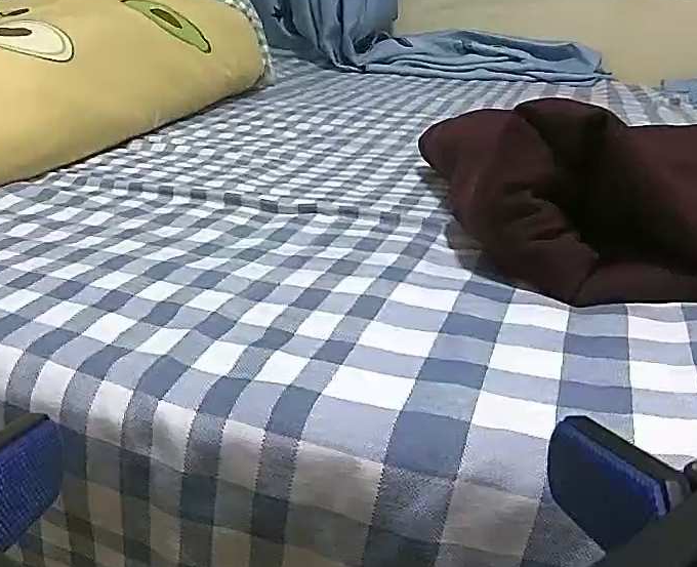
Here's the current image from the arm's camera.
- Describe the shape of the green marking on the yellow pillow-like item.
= A pointed oval, like a leaf
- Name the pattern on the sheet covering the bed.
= Checked, like gingham
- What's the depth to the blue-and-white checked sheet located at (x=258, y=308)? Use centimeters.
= 38.9
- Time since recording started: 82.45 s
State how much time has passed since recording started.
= 82.45 seconds have passed since recording started.
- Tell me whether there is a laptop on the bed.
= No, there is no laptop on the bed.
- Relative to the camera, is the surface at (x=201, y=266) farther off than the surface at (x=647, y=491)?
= Yes
